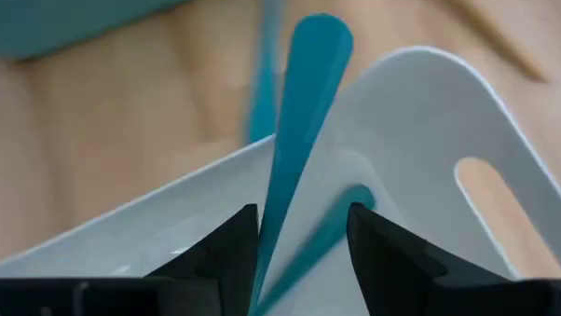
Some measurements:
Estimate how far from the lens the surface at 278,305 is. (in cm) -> 14.2 cm
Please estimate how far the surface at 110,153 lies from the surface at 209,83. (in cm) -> 6.3 cm
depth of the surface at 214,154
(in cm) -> 15.9 cm
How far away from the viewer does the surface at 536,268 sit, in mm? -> 161 mm
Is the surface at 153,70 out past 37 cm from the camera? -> no
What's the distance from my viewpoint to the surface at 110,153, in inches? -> 6.1 in
